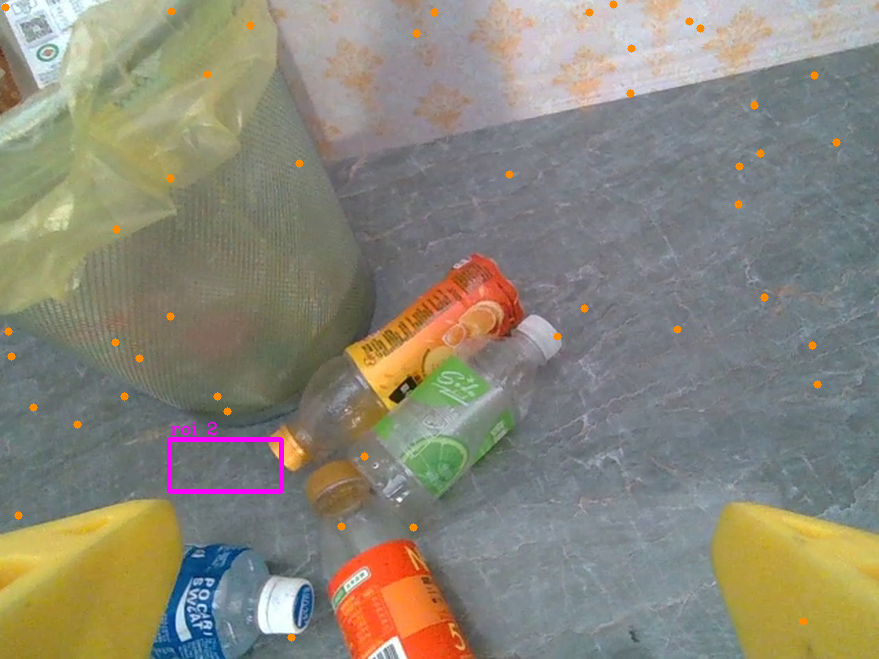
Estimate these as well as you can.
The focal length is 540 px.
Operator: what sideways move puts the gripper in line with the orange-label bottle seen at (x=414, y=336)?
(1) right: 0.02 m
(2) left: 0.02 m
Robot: 2
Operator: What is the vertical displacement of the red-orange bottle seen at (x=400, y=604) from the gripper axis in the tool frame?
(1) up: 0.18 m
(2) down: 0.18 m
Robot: 2
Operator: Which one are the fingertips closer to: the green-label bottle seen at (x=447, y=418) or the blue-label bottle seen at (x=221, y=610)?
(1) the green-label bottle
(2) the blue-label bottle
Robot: 1
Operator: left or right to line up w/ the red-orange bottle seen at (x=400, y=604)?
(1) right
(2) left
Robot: 2
